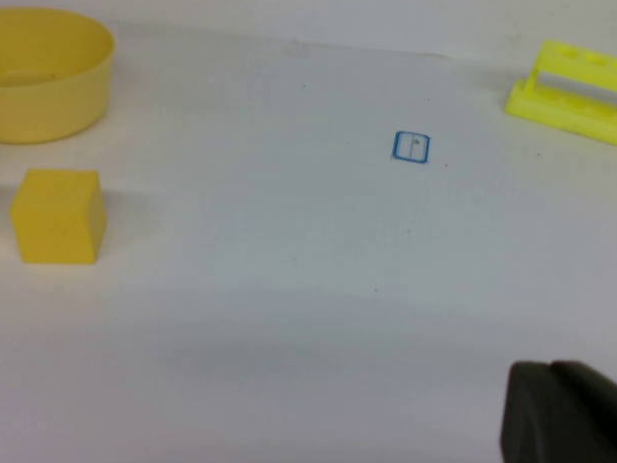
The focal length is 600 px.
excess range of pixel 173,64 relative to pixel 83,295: 197 millimeters
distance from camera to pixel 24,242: 314 millimeters
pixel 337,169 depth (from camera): 420 millimeters
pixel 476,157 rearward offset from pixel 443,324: 124 millimeters
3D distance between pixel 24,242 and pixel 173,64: 246 millimeters
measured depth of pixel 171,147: 419 millimeters
